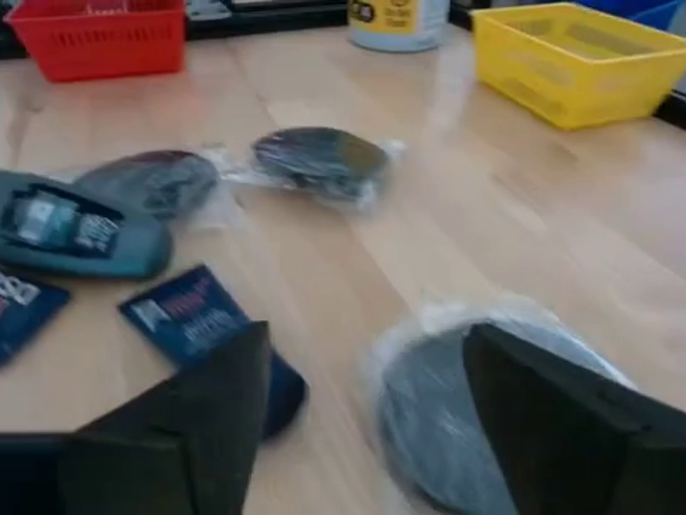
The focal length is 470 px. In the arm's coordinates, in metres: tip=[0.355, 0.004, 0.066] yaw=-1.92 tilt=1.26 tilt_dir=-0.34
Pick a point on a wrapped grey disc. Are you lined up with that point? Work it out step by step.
Wrapped grey disc: pixel (436, 411)
Going straight down, the gripper lands at: (359, 488)
Error right in the picture ≈ 0.029 m
Error up in the picture ≈ 0.025 m
Picture right, in the arm's axes = (cos(yaw), sin(yaw)) = (cos(-1.92), sin(-1.92)) = (-0.342, -0.940)
Picture up, in the arm's axes = (-sin(yaw), cos(yaw)) = (0.940, -0.342)
Move = error right · picture right + error up · picture up = 0.029 · (-0.342, -0.940) + 0.025 · (0.940, -0.342) = (0.014, -0.036) m
New position = tip + move = (0.355, 0.004) + (0.014, -0.036) = (0.369, -0.032) m
Length of the move = √(0.014² + (-0.036)²) = 0.039 m
Lined up (within 0.02 m)? 0.039 ≥ 0.02, so no
